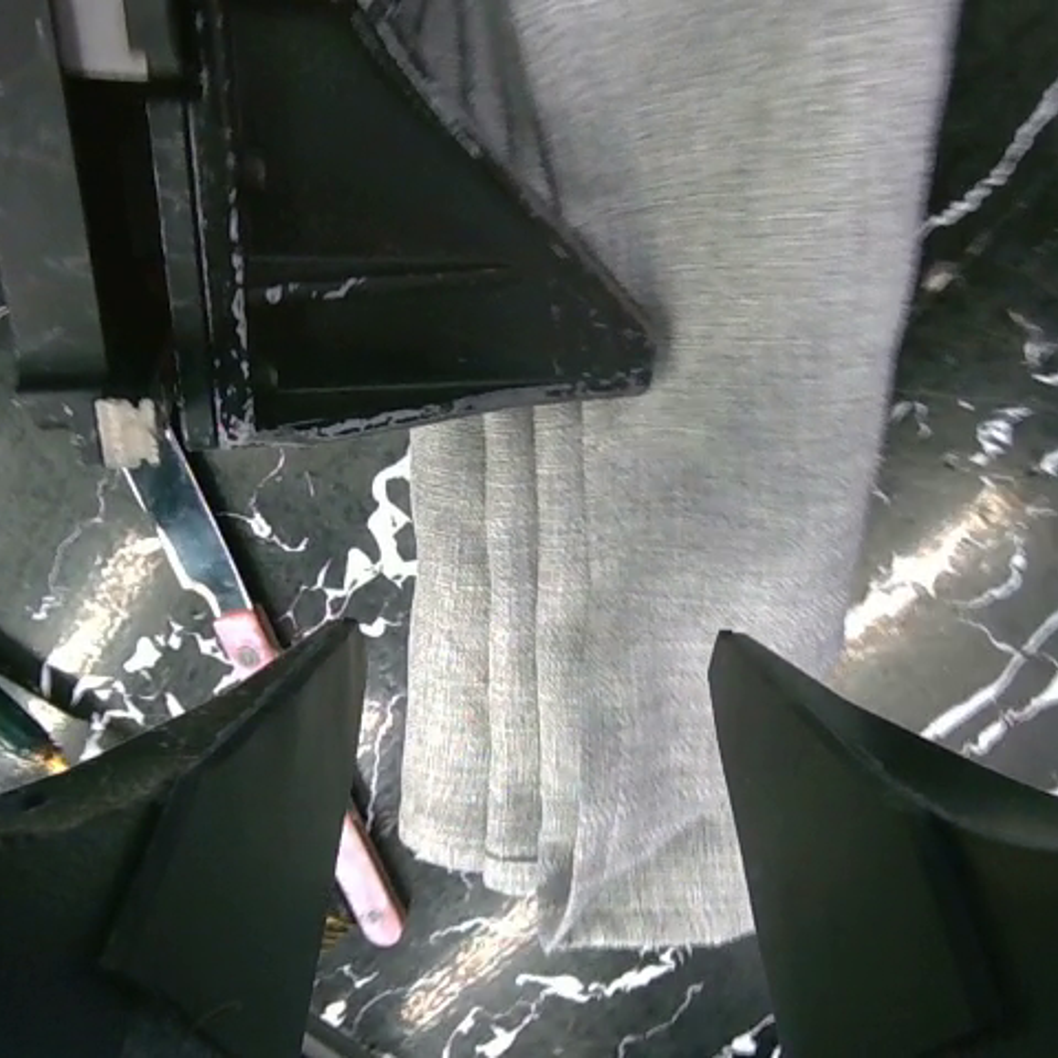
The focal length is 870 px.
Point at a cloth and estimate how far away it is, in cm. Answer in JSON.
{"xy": [732, 148], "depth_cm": 15.5}
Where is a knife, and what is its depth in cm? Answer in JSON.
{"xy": [168, 494], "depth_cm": 21.9}
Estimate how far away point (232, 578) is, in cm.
22.4
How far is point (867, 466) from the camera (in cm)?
17.1
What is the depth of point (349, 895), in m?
0.256
